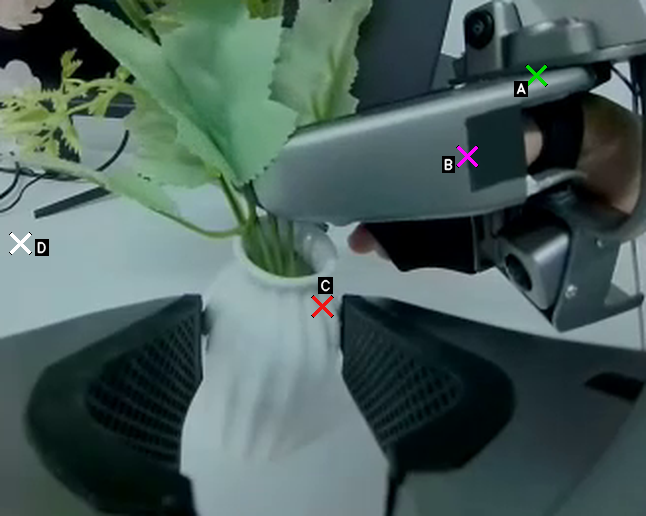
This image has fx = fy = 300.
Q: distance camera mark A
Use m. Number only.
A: 0.061
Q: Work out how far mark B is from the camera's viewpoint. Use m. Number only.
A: 0.064
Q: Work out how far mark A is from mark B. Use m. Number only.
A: 0.032
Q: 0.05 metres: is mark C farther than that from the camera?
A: Yes.
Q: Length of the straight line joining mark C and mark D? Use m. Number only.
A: 0.296
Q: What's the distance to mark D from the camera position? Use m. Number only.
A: 0.203
